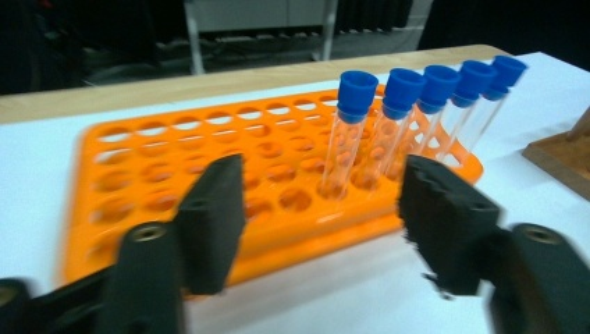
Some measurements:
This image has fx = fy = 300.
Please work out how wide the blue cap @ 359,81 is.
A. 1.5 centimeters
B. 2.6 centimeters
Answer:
A
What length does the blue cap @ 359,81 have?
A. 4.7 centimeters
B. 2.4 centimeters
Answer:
B
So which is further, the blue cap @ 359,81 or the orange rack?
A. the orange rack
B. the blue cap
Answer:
A
